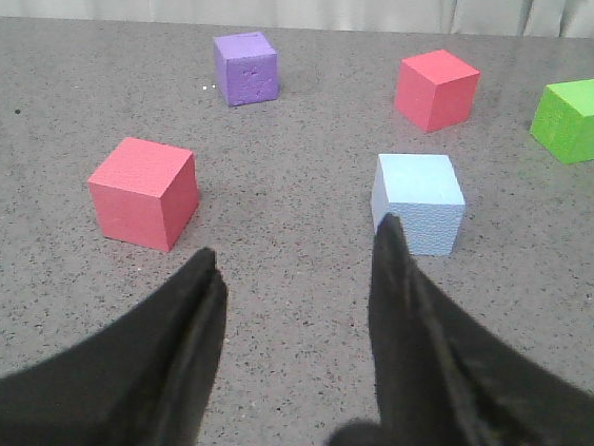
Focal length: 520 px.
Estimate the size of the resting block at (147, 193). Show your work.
True size ≈ 9.4 cm
Edges: (89, 179), (197, 205)
Apparent size = √((197 − 89)² + (205 − 179)²) = 111 px
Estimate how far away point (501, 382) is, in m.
0.071
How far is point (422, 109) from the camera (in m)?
0.560
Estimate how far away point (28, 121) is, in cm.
56.0
